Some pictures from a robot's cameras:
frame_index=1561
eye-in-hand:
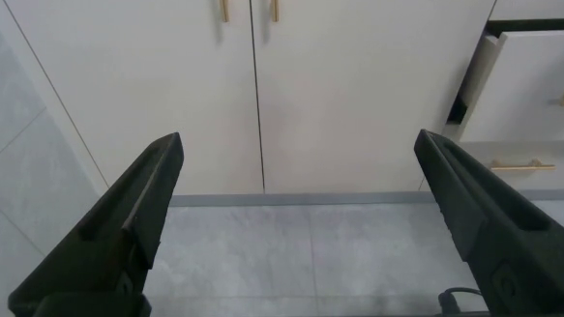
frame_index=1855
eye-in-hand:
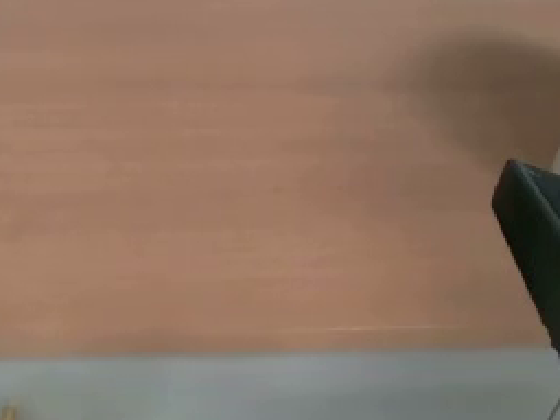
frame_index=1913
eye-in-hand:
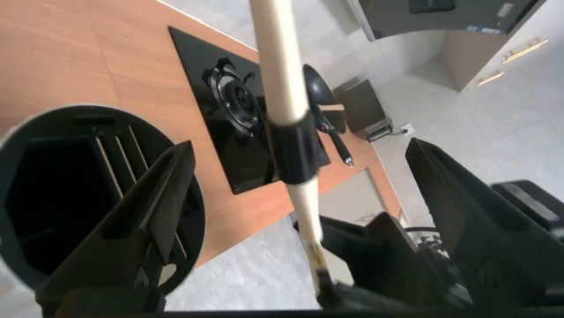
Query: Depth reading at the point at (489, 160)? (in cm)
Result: 205.0
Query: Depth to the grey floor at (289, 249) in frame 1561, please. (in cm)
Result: 88.3
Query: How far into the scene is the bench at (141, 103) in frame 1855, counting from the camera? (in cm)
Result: 54.6
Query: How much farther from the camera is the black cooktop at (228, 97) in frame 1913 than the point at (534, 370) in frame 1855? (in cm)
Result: 28.5
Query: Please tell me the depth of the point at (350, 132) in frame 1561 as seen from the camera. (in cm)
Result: 73.1
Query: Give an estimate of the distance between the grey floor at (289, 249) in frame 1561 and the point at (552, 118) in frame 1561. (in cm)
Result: 70.4
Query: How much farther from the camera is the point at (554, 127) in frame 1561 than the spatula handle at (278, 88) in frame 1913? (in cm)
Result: 60.5
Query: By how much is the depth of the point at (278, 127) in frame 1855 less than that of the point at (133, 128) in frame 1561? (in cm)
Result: 16.1
